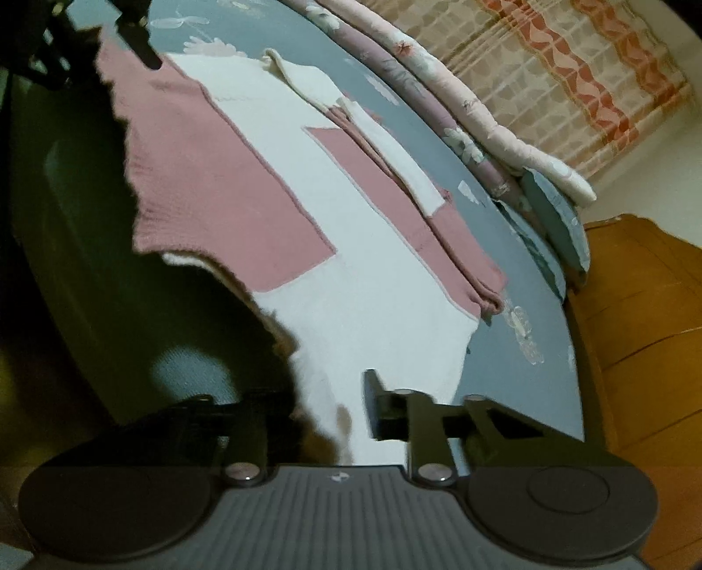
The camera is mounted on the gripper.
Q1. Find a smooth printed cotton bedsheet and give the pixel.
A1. column 504, row 350

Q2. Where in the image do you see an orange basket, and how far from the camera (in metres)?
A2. No orange basket visible.

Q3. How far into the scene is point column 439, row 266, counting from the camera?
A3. ~0.349 m.

